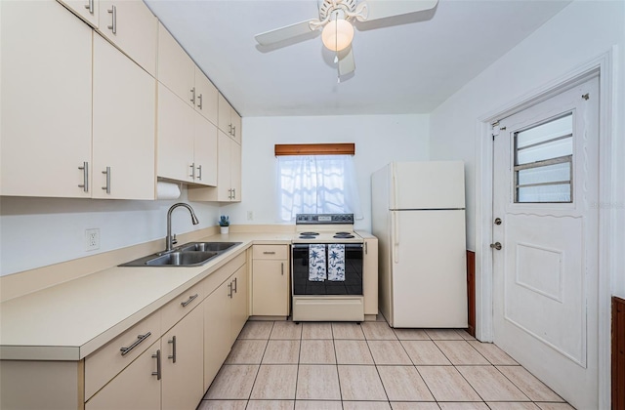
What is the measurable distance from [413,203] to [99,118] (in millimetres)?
2297

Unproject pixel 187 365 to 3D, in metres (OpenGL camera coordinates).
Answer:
(-0.66, -0.85, -1.23)

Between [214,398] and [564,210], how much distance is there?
2.56 metres

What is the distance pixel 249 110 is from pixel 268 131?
0.34 metres

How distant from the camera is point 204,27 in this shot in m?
1.53

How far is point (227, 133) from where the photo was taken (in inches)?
101

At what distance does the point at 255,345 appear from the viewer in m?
2.09

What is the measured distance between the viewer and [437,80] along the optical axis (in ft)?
7.30

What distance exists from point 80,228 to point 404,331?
2.65 meters

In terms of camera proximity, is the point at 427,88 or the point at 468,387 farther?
the point at 427,88

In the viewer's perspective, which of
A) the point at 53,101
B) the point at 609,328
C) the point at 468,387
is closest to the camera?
the point at 53,101

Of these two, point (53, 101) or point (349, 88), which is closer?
point (53, 101)

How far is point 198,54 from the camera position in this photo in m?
1.80

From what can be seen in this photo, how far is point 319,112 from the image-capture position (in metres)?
2.94

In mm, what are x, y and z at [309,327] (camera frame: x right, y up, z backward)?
(-35, -1247, -2377)

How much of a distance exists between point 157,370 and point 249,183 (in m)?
2.36

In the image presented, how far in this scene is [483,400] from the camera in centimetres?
151

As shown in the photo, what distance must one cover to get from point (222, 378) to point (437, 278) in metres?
2.01

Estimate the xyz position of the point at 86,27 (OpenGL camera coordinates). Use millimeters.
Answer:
(-970, 761, -1003)

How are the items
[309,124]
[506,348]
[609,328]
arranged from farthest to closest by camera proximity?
[309,124] → [506,348] → [609,328]

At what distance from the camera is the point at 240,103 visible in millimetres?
2678

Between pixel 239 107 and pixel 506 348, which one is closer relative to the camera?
pixel 506 348

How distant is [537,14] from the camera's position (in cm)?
145
